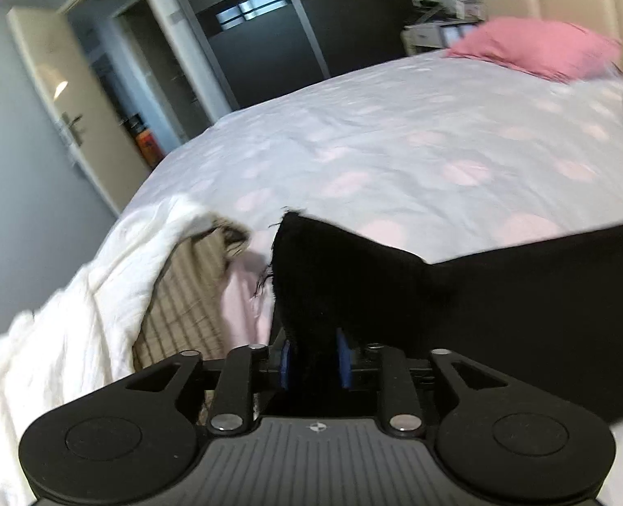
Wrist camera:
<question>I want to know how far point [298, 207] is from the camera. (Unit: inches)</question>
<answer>17.7 inches.</answer>
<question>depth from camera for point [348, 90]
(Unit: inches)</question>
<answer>37.9 inches.</answer>
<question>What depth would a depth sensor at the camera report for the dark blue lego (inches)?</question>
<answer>This image doesn't seem to have a dark blue lego in it.</answer>
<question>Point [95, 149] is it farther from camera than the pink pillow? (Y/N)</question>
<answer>Y.</answer>
